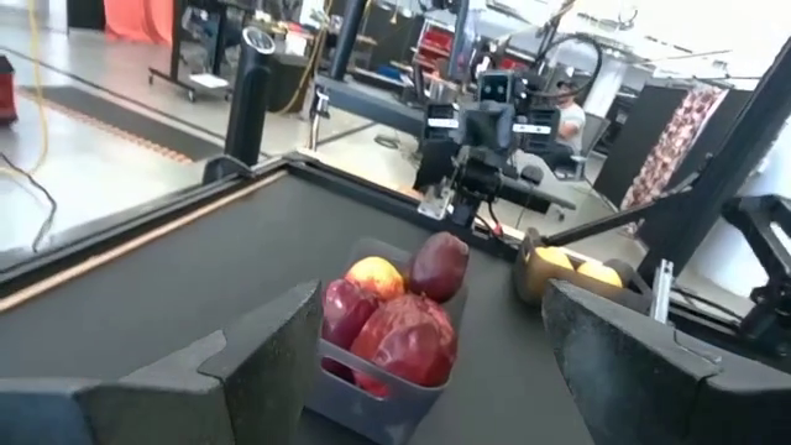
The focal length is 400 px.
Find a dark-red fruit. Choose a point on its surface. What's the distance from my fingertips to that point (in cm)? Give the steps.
Where the fingertips would meet: at (436, 296), depth ≈ 11.0 cm
Dark-red fruit: at (438, 265), depth ≈ 40.9 cm
Ahead = object depth − fingertip depth = 40.9 − 11.0 = 29.9 cm
Right of the fingertips ≈ 3.0 cm
Down from the fingertips ≈ 2.0 cm
Total distance = √(ahead² + right² + down²) = √(29.9² + 3.0² + 2.0²) = 30.1 cm
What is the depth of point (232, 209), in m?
0.607
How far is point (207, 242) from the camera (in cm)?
50.9
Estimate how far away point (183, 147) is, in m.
2.807
